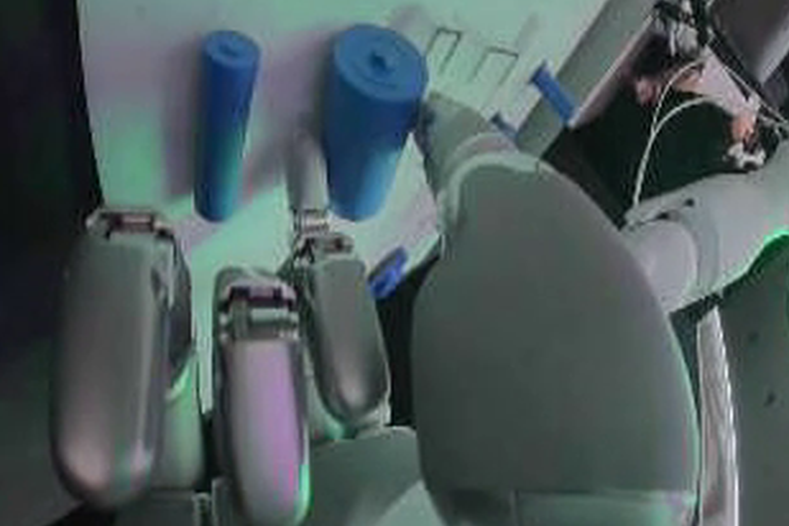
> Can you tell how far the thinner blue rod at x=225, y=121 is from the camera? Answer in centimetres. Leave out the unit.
8.2
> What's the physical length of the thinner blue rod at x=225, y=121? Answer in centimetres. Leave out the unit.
5.0
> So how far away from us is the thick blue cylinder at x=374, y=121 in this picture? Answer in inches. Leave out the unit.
4.2
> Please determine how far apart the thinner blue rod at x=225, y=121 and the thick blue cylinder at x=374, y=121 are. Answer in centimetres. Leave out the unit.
4.5
